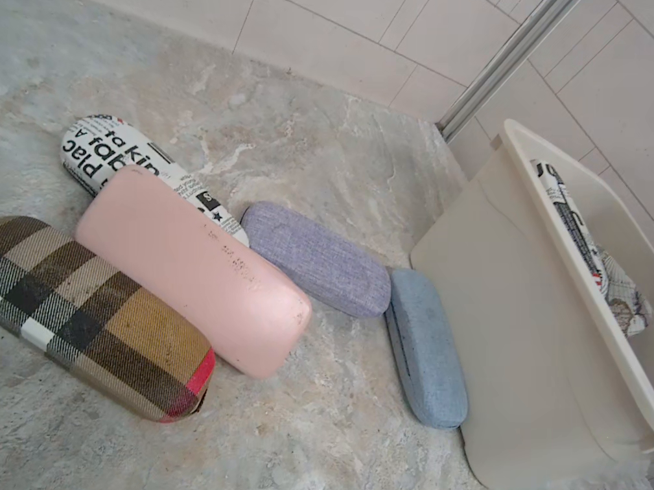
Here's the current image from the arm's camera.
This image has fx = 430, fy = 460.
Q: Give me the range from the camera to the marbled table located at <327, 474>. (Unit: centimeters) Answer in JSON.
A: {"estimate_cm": 31.9}
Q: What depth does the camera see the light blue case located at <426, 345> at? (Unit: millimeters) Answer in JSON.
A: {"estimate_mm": 405}
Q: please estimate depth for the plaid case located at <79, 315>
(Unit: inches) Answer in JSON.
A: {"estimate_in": 9.9}
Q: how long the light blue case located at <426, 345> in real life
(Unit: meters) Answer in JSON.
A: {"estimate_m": 0.152}
